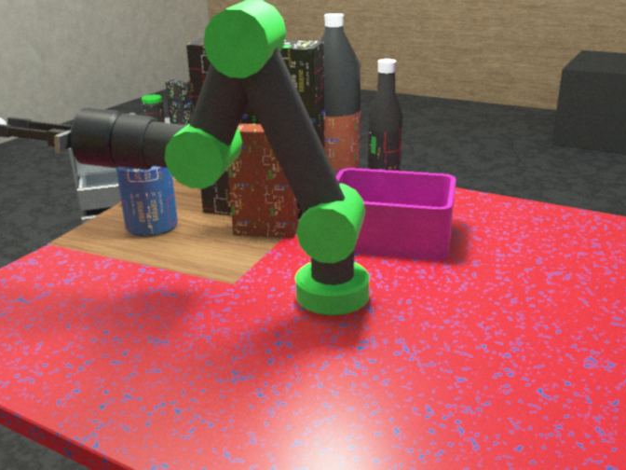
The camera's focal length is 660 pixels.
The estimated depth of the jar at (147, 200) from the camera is 40.4 in.
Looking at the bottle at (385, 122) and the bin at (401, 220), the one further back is the bottle.
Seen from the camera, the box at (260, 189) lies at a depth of 40.0 in.
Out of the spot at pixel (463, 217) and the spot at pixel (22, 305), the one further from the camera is the spot at pixel (463, 217).
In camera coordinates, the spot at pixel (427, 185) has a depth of 41.9 in.
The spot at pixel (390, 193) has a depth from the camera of 42.8 in.
